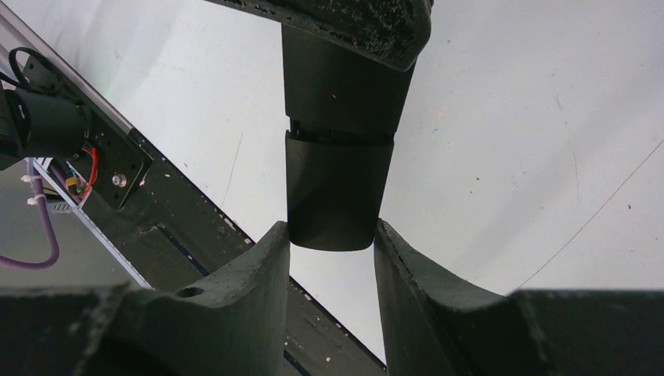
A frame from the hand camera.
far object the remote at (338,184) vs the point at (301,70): remote at (338,184)
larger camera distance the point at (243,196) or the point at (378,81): point at (243,196)
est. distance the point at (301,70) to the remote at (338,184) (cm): 4.3
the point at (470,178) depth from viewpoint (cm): 25.7
